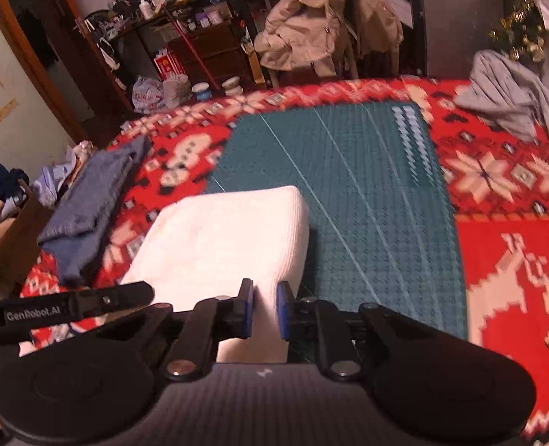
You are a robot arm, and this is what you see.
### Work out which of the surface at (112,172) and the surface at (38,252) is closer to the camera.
the surface at (112,172)

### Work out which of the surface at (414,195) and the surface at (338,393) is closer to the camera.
the surface at (338,393)

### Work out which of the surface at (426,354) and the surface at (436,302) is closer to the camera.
the surface at (426,354)

